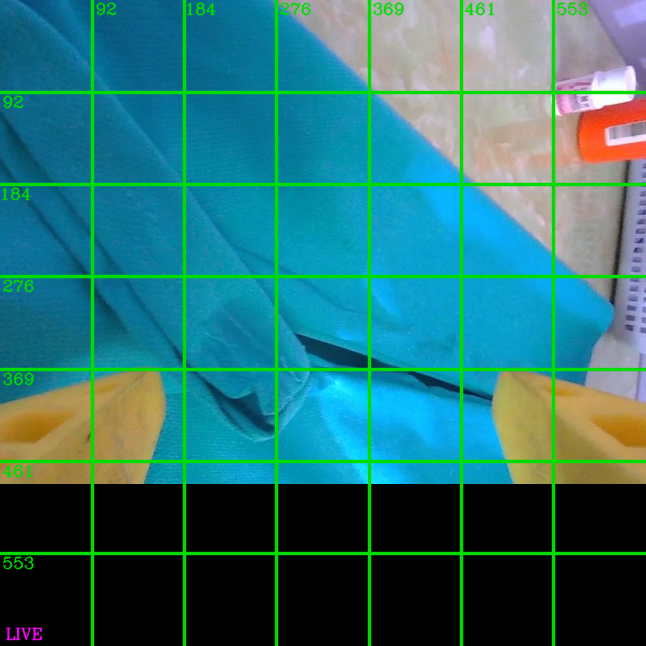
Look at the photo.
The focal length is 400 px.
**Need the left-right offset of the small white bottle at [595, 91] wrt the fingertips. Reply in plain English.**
Should be 20.3 cm right.

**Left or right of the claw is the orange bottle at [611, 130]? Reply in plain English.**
Right for the orange bottle at [611, 130].

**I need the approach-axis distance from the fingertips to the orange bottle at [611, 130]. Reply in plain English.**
The orange bottle at [611, 130] is 28.2 cm ahead.

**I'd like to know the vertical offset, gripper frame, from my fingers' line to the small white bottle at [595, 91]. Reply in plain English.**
Target offset 2.6 cm up.

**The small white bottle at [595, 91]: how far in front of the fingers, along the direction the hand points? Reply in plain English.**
25.5 cm more.

